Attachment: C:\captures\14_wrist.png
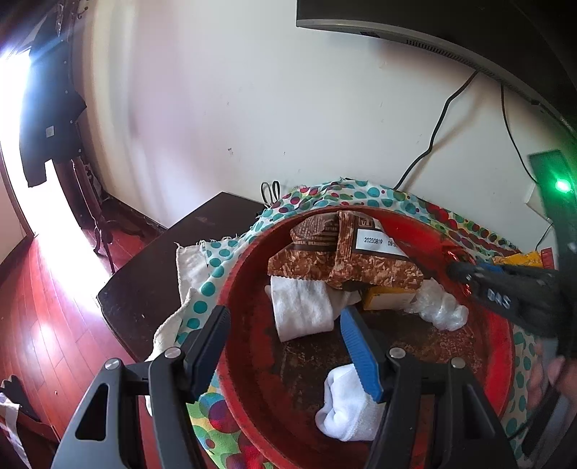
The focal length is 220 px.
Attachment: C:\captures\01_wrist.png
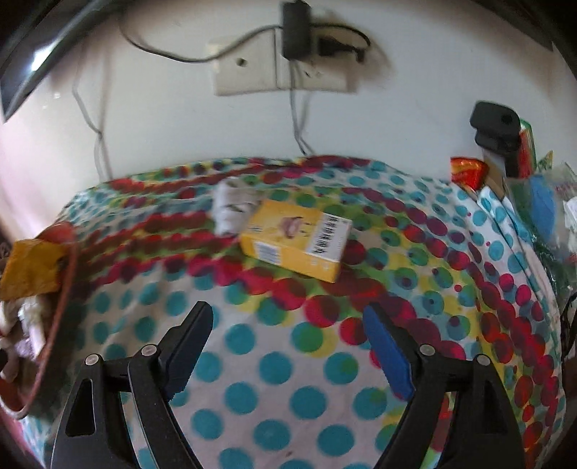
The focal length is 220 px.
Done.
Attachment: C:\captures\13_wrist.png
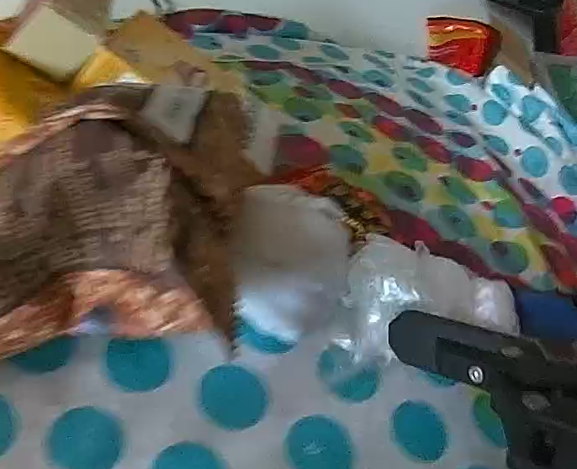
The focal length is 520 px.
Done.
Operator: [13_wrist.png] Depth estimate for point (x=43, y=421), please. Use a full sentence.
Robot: By my estimate, point (x=43, y=421) is 13.8 cm from the camera.
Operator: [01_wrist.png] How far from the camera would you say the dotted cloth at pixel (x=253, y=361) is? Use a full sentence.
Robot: The distance between the lens and the dotted cloth at pixel (x=253, y=361) is 14.2 cm.
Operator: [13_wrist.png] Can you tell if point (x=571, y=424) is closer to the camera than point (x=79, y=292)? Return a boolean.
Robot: true
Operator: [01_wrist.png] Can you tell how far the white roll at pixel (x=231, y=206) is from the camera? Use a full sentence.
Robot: The depth of the white roll at pixel (x=231, y=206) is 21.1 cm.
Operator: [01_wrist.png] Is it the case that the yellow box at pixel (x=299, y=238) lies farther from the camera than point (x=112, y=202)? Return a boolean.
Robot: false
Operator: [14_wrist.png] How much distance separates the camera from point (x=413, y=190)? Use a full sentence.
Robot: The photo places point (x=413, y=190) at a depth of 38.8 cm.
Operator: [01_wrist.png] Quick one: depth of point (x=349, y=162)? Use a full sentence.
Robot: Measured from the camera, point (x=349, y=162) is 30.1 cm away.
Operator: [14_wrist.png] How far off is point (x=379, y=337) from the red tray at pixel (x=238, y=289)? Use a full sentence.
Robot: The estimated distance from point (x=379, y=337) to the red tray at pixel (x=238, y=289) is 13.8 cm.
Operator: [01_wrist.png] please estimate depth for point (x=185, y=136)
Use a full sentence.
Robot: The distance between the lens and point (x=185, y=136) is 28.2 cm.
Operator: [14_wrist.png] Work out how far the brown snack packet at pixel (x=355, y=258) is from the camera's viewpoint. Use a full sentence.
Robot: Seen from the camera, the brown snack packet at pixel (x=355, y=258) lies at a depth of 15.0 cm.
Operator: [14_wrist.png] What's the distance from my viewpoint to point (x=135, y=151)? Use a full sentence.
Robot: The range from the camera to point (x=135, y=151) is 83.2 cm.
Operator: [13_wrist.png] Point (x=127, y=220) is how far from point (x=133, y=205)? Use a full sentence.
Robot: Between point (x=133, y=205) and point (x=127, y=220), the distance is 0.4 cm.
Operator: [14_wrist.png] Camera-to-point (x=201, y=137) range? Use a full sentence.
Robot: The depth of point (x=201, y=137) is 58.5 cm.
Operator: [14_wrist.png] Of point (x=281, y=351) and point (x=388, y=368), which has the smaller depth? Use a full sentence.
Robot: Checking point (x=281, y=351) against point (x=388, y=368), the one with less depth is point (x=388, y=368).
